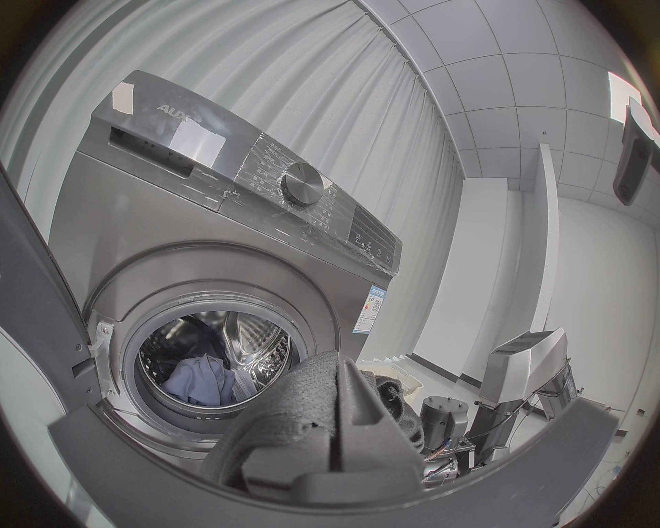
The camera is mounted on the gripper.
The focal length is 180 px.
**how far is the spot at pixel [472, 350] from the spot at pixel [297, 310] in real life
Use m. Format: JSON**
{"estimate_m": 2.536}

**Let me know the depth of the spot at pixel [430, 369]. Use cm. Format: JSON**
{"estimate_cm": 188.6}

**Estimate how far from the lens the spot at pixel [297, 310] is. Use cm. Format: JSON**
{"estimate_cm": 29.1}

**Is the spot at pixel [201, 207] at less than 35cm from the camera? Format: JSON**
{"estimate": true}

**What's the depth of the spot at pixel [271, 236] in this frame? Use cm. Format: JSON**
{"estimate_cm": 22.8}

